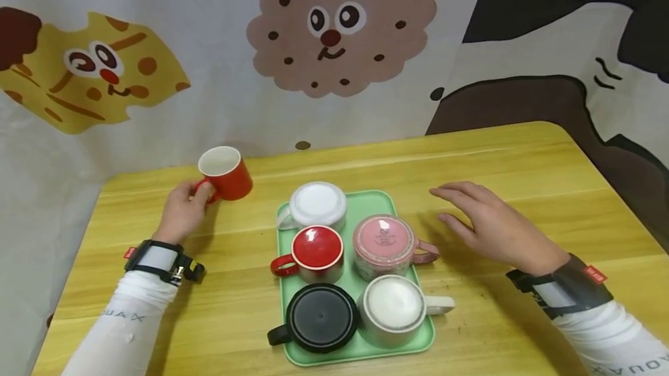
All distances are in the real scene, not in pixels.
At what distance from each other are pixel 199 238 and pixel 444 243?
0.444m

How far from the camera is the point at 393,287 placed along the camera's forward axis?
39.0 cm

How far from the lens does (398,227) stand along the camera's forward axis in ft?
1.447

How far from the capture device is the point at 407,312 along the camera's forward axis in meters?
0.374

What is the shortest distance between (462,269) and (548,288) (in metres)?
0.157

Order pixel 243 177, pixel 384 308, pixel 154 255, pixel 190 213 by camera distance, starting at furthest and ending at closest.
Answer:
pixel 243 177 → pixel 190 213 → pixel 154 255 → pixel 384 308

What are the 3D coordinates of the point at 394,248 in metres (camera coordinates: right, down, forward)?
(0.080, 0.090, 0.424)

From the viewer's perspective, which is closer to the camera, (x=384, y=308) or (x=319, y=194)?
(x=384, y=308)

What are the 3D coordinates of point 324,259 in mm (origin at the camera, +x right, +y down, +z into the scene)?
(-14, 111, 439)

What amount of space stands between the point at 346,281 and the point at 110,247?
1.479 ft

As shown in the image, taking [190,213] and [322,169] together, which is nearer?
[190,213]

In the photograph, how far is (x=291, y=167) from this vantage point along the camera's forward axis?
669 millimetres

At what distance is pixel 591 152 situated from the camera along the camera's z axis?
0.651 m

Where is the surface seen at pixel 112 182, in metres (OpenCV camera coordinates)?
(-0.473, -0.013, 0.641)

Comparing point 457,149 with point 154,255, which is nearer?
point 154,255

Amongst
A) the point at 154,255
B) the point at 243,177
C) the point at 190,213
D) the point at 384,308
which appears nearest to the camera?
the point at 384,308

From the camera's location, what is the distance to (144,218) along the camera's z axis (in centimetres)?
61.3

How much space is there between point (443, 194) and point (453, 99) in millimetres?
262

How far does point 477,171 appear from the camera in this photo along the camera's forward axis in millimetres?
650

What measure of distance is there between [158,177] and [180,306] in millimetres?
323

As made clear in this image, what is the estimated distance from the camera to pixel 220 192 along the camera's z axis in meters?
0.617

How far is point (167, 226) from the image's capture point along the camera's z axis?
0.455 meters

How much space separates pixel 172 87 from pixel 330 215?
1.115 ft
